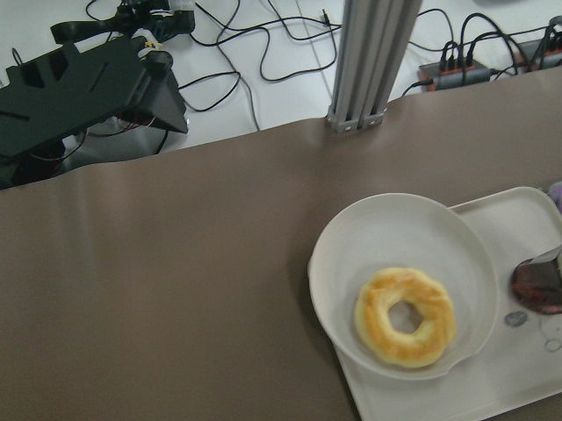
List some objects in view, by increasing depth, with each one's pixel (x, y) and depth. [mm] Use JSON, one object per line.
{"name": "aluminum profile post", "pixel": [376, 35], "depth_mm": 376}
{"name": "purple object", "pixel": [536, 282], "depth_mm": 426}
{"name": "bread ring", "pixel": [389, 286], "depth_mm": 428}
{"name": "white tray", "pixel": [520, 364], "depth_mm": 435}
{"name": "white plate", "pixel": [375, 232], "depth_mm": 470}

